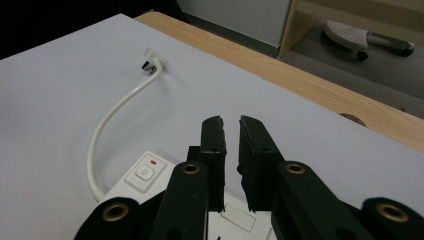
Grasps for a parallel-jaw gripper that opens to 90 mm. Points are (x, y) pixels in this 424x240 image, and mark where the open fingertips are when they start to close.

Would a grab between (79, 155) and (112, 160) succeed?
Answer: Yes

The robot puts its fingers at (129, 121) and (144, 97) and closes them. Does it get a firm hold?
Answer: No

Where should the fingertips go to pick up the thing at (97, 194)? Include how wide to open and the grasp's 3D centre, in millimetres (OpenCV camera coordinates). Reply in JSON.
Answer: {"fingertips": [[100, 118], [146, 122]], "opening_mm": 61, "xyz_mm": [-113, 0, 277]}

